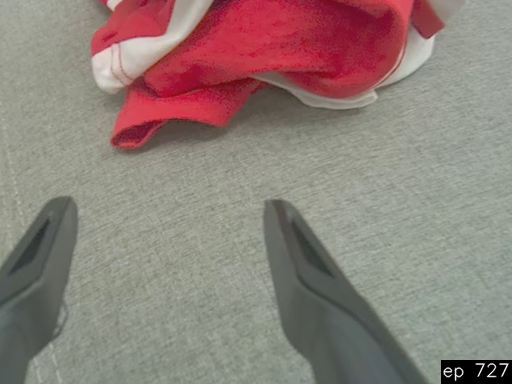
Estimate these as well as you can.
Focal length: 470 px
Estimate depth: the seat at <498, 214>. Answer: 19.6 centimeters.
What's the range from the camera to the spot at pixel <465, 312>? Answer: 16.8 centimeters.
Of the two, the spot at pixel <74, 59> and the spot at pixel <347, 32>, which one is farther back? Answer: The spot at pixel <74, 59>.
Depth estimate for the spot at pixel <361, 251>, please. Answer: 17.5 centimeters.
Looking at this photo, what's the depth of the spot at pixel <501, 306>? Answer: 17.3 centimeters.
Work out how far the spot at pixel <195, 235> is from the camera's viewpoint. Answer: 17.6 centimeters.
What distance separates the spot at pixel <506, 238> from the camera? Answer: 19.1 centimeters.
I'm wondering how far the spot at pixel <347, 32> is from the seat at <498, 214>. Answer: 8.8 centimeters.
